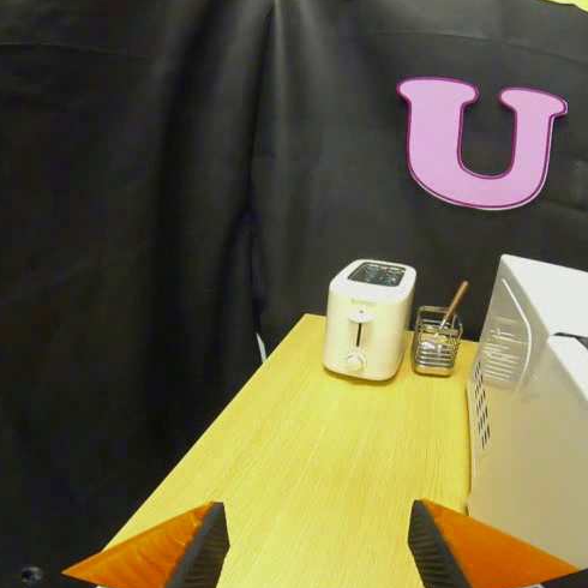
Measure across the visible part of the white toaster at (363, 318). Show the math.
True size ≈ 11.6 cm
Opposite edges: (327, 314), (407, 324)
Apparent size = √((407 − 327)² + (324 − 314)²) = 81 px
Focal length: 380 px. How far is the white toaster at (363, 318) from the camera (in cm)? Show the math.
Distance from the camera = focal length × true size / apparent size = 380 × 11.6 / 81 = 54.4 cm
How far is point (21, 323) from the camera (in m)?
0.366
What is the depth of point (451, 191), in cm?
64.5
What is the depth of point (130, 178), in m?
0.464
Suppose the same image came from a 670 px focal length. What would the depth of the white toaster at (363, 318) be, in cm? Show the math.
Distance from the camera = focal length × true size / apparent size = 670 × 11.6 / 81 = 96.0 cm
